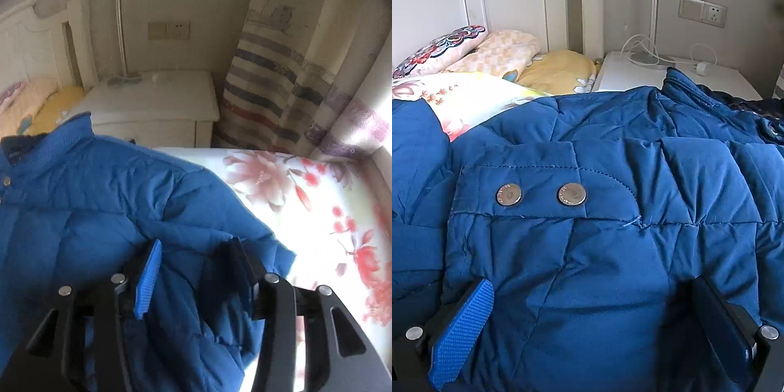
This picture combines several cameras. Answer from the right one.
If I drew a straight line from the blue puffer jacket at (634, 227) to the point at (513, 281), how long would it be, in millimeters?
Estimated: 58 millimeters.
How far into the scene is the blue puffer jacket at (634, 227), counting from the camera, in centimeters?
I'd estimate 11.1 centimeters.
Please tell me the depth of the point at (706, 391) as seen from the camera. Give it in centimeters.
Somewhere near 7.2 centimeters.
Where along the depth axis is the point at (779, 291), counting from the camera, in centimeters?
Its depth is about 8.9 centimeters.
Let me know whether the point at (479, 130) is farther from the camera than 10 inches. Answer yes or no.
no
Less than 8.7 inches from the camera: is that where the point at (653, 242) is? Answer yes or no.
yes
